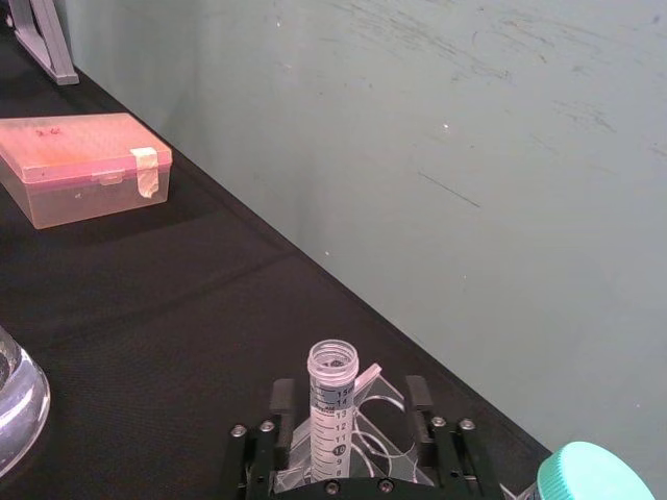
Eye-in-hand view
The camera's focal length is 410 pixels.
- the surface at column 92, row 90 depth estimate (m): 0.54
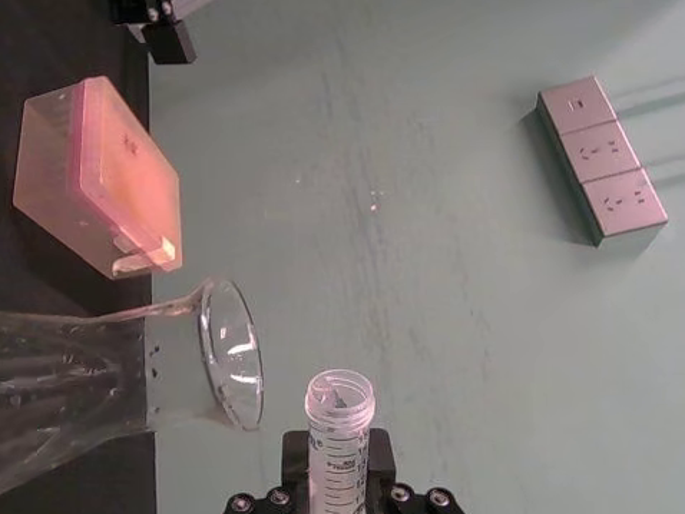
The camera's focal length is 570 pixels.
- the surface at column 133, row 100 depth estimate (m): 0.52
